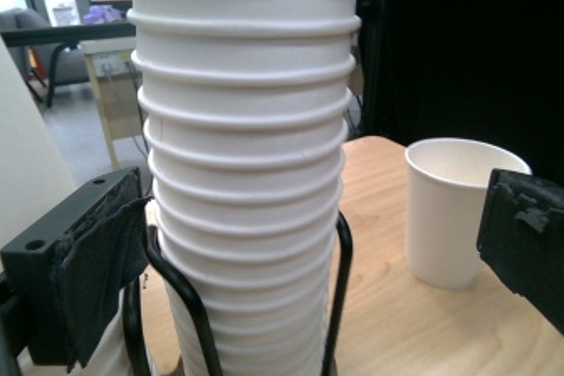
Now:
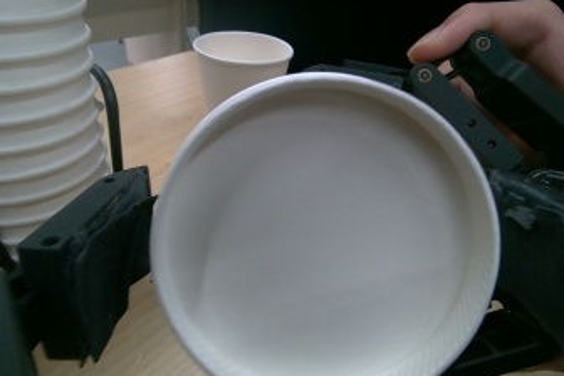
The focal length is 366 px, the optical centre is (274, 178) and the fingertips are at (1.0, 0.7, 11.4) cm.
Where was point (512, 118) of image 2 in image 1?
out of view
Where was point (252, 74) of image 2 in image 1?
[475, 199]
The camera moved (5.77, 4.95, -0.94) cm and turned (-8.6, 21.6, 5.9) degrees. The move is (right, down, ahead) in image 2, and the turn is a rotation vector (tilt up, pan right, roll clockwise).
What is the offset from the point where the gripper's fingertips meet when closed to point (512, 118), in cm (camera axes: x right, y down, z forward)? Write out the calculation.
In image 1: out of view, so can't triangulate
Estimated depth: about 13.3 cm
Right of the camera = (x - centre x) * depth / focal length = (512 - 274) * 13.3 / 366 = 8.6 cm
Down from the camera = (y - centre y) * depth / focal length = (118 - 178) * 13.3 / 366 = -2.2 cm
From the fingertips = (right, down, depth) - fingertips = (8.6, -2.2, 13.3) - (1.0, 0.7, 11.4) = (7.6, -2.9, 1.9) cm
Is that point where the fingertips would close? no
